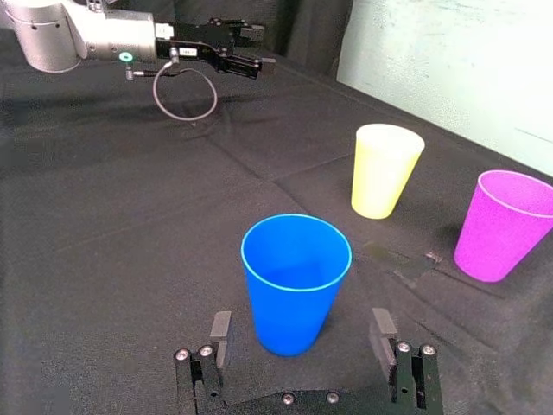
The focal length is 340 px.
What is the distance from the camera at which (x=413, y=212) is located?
368 mm

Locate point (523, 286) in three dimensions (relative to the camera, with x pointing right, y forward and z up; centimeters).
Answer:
(21.2, 29.3, -6.4)

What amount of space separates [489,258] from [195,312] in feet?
0.78

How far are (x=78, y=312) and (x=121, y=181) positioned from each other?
0.18m

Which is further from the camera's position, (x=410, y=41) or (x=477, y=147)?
(x=410, y=41)

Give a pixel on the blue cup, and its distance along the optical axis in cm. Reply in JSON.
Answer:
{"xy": [295, 282], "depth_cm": 25.1}

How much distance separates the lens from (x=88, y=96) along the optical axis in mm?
570

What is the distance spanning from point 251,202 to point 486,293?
0.767 ft

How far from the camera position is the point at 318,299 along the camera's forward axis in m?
0.18

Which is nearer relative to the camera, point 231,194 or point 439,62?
point 231,194

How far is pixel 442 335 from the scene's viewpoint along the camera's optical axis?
25.0 cm

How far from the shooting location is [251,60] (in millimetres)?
431

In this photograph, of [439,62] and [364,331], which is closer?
[364,331]

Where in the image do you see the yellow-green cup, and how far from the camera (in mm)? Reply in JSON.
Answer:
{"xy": [386, 168], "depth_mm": 307}

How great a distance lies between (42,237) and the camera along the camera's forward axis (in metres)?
0.31

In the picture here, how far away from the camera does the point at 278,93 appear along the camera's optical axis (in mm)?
637

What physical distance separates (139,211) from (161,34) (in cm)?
22.6

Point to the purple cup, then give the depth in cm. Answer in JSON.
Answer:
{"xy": [507, 223], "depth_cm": 25.1}

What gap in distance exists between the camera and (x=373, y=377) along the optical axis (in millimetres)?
223

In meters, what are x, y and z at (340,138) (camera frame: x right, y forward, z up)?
(0.090, 0.501, 0.109)
